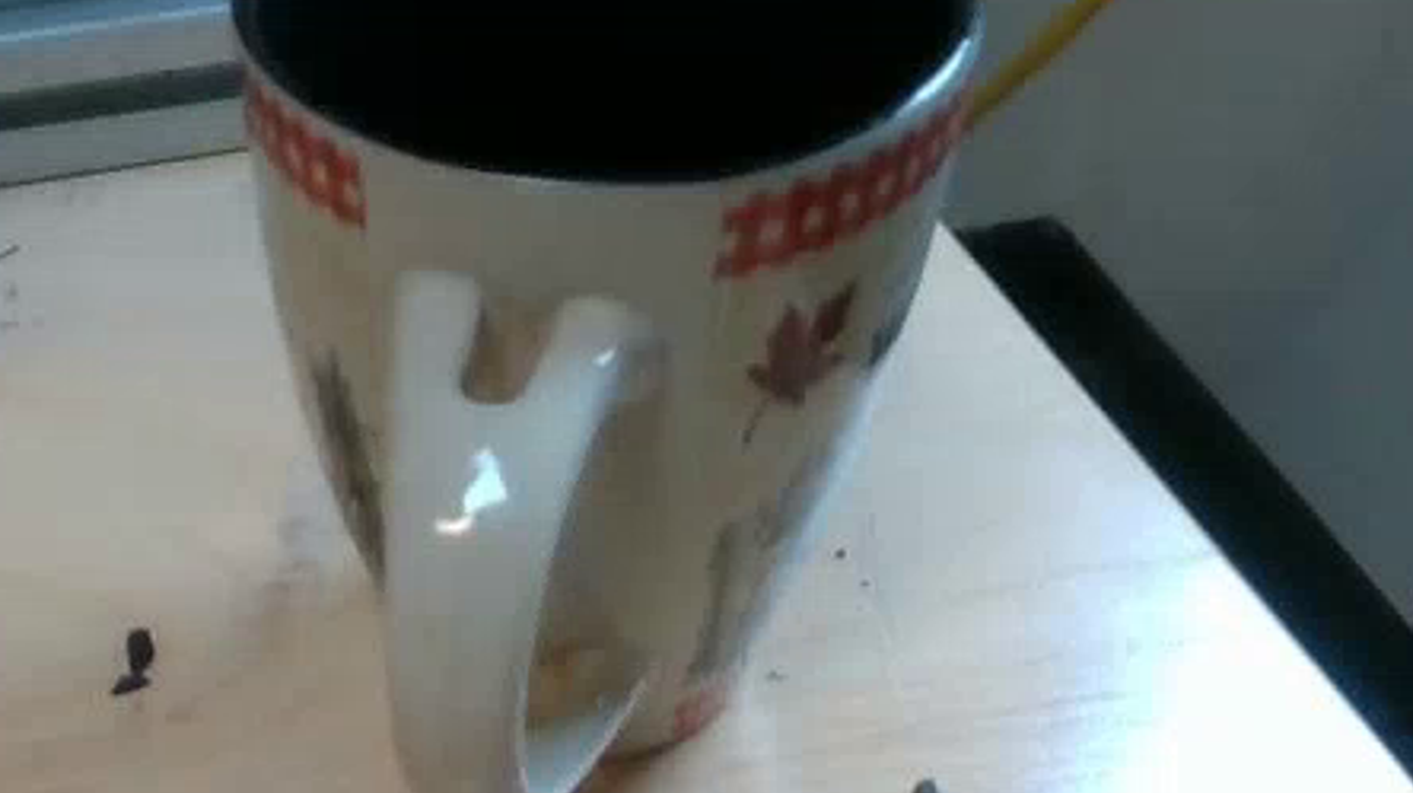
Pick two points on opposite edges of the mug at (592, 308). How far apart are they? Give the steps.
Actual size ≈ 7.2 cm
Edges: (293, 358), (927, 253)
Apparent size = √((927 - 293)² + (358 - 253)²) = 643 px
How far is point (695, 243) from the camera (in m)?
0.19
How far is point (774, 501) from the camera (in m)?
0.23
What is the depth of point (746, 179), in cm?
18.6
